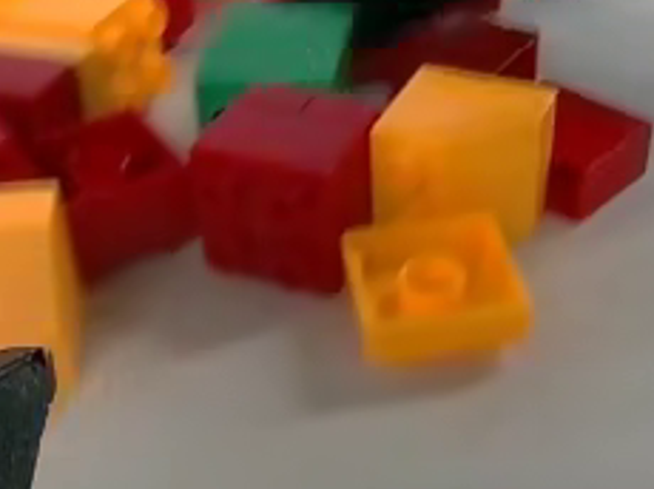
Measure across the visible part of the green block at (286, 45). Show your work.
True span: about 4.1 cm
Endpoints: (197, 71), (350, 28)
Span in pixels = sqrt((350 - 197)^2 + (71 - 28)^2) = 159 px
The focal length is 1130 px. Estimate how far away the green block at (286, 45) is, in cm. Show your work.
Depth = focal length * true span / span in pixels = 1130 * 4.1 / 159 = 29.1 cm
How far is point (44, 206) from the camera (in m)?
0.212
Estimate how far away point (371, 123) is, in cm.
23.7
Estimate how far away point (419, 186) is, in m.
0.237
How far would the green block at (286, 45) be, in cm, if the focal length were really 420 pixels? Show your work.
Depth = focal length * true span / span in pixels = 420 * 4.1 / 159 = 10.8 cm
